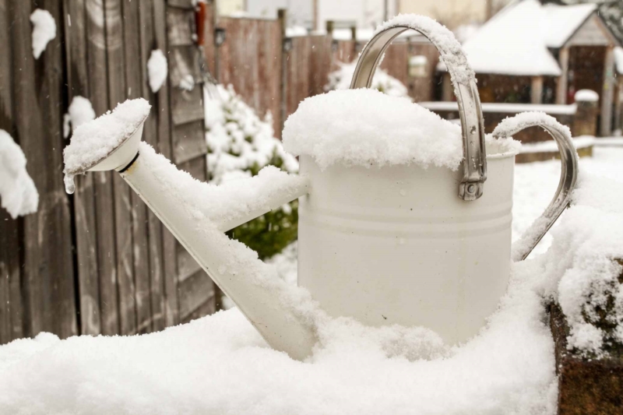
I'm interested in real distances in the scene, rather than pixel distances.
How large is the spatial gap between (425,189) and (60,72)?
61.9 inches

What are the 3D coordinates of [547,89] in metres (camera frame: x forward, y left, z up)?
(11.38, -4.52, 2.25)

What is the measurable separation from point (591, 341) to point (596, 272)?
0.08 meters

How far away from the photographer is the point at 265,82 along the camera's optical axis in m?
7.20

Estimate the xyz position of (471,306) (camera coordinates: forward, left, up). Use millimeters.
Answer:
(823, -222, -137)

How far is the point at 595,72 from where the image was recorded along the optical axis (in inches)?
472

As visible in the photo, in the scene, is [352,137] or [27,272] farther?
[27,272]

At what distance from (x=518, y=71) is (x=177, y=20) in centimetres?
941

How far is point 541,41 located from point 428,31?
38.2 feet

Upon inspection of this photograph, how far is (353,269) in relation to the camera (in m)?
0.81

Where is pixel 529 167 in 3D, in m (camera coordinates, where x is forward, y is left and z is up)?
(7.99, -2.93, 0.53)

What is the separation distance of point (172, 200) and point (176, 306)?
2.18 meters

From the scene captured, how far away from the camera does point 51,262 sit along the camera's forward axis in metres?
1.95

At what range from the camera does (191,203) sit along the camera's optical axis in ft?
2.53

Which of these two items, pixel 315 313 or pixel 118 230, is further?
pixel 118 230

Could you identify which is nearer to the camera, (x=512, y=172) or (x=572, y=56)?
(x=512, y=172)

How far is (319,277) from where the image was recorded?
0.85 meters

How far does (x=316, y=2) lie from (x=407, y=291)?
52.2 ft

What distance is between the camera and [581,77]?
1208 cm

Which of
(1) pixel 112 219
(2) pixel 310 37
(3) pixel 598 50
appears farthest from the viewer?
(3) pixel 598 50

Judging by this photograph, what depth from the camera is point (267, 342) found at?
841mm

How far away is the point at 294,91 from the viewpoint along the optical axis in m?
8.00

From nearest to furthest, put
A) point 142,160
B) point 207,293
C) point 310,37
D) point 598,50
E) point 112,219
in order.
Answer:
point 142,160 → point 112,219 → point 207,293 → point 310,37 → point 598,50
